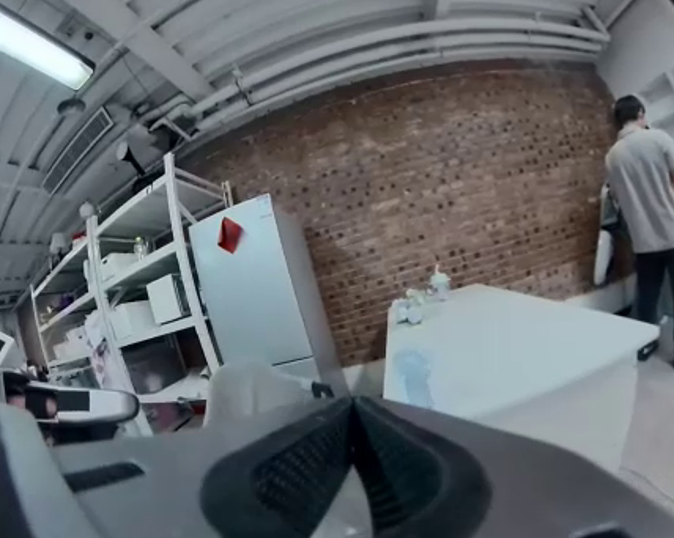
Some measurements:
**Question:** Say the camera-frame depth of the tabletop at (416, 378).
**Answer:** 35 cm

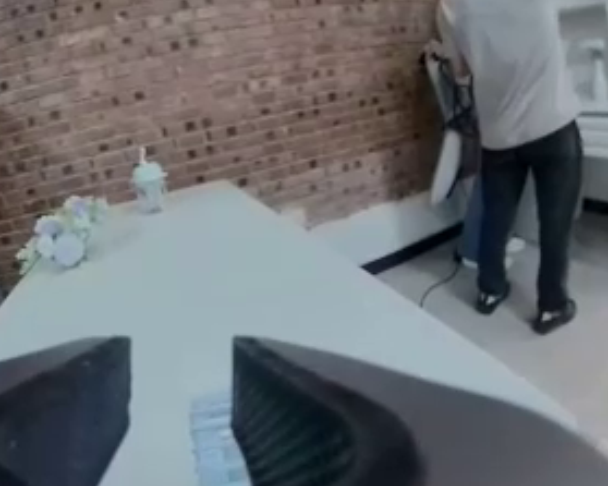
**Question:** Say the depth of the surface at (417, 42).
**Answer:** 170 cm

